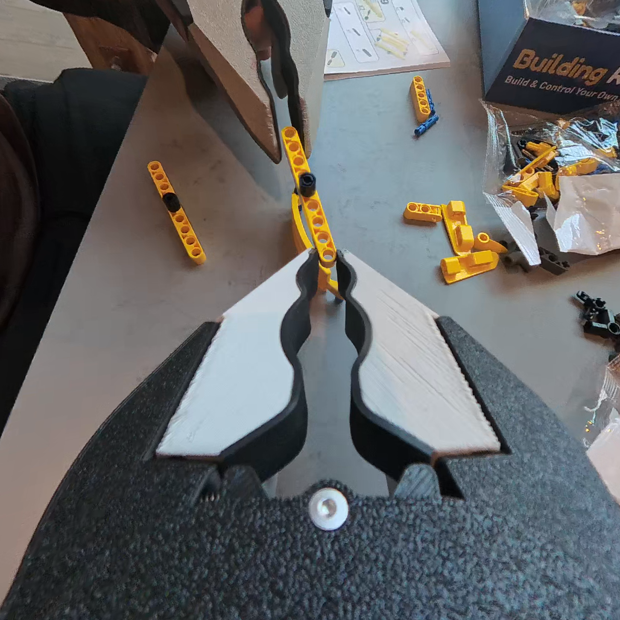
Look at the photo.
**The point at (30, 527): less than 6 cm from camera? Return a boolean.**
false

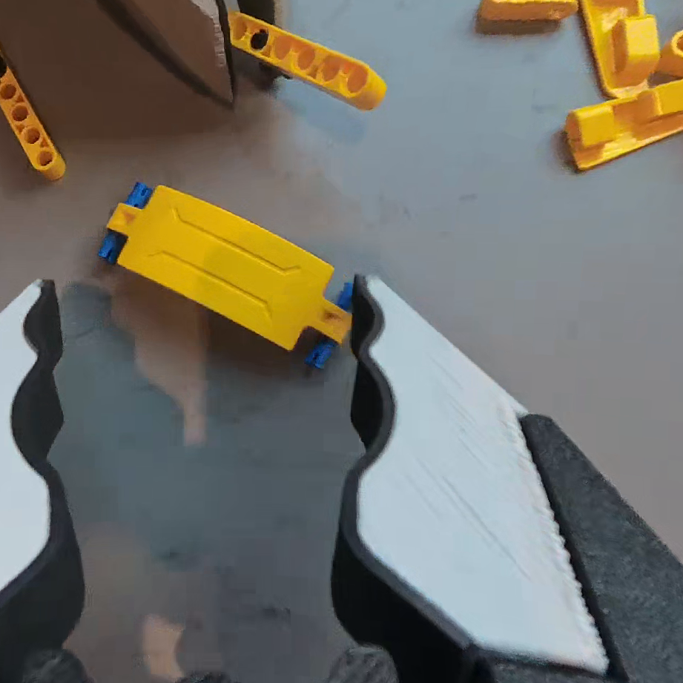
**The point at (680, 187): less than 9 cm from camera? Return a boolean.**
false

